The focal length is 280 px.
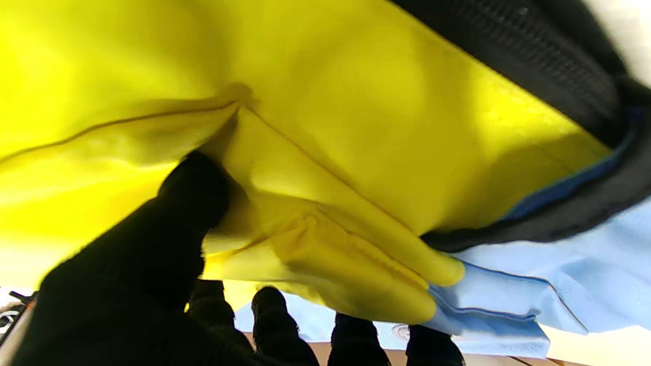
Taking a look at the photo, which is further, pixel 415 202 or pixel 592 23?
pixel 415 202

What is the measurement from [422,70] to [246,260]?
90mm

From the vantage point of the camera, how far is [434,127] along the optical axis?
0.090 m

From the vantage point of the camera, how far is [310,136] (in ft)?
0.308

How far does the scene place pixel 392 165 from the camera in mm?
97

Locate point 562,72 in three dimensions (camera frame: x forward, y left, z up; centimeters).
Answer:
(7.8, -6.3, 2.9)

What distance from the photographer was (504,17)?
2.79 inches

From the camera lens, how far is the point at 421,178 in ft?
0.328

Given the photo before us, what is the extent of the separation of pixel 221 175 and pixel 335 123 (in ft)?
0.146

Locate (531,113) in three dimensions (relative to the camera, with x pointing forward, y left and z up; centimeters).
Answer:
(8.6, -6.0, 2.0)

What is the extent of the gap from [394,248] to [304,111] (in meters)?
0.061

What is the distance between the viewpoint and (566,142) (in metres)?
0.089

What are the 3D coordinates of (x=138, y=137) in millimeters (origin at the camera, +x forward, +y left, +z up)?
(93, 64, 16)

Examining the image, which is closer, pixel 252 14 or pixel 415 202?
pixel 252 14

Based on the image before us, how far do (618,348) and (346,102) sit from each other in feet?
1.312

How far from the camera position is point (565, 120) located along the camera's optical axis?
0.085 meters

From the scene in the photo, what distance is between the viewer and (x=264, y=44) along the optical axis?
8.0 cm

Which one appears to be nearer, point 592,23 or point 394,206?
point 592,23

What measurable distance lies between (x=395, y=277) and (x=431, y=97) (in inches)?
2.61

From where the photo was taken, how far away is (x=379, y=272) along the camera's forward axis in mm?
106
